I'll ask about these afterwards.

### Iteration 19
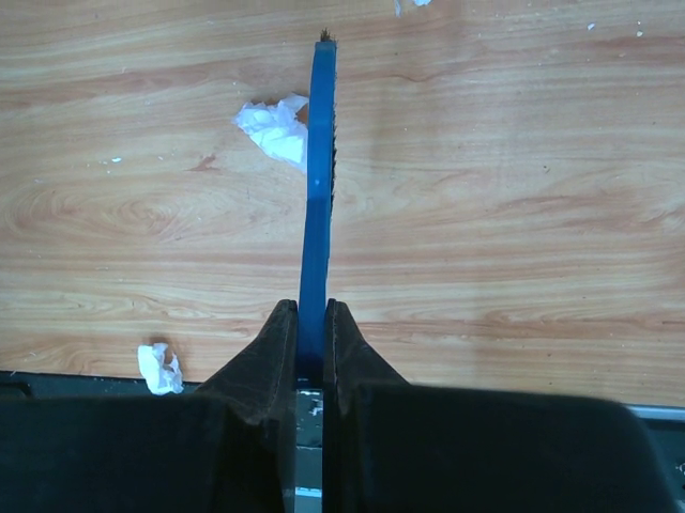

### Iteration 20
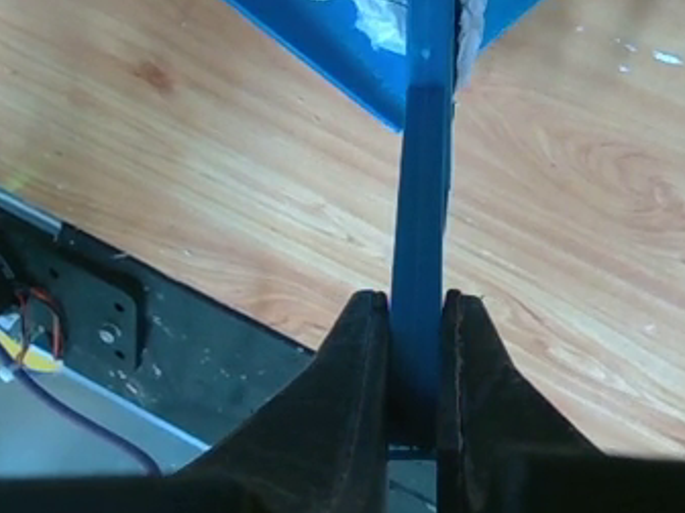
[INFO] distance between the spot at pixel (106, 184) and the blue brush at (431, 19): 31.1 cm
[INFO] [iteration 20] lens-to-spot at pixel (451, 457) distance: 7.9 cm
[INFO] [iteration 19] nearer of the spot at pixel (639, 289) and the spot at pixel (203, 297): The spot at pixel (639, 289)
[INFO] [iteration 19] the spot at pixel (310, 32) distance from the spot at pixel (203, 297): 22.4 cm
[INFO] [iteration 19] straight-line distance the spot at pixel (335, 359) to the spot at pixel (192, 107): 27.9 cm
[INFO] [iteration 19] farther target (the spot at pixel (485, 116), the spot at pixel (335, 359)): The spot at pixel (485, 116)
